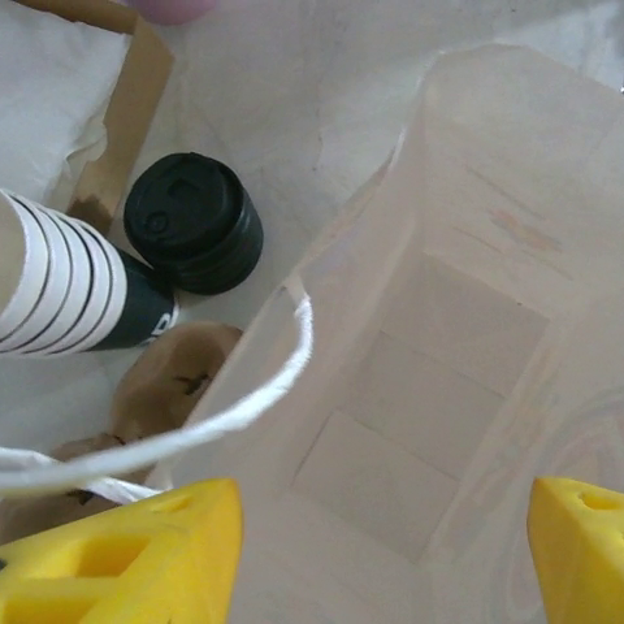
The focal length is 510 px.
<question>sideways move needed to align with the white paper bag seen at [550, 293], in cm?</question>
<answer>Right 12.6 cm.</answer>
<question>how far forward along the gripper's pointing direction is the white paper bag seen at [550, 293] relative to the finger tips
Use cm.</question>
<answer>27.8 cm.</answer>
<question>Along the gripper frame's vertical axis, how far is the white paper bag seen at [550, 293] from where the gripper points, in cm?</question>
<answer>Down 8.0 cm.</answer>
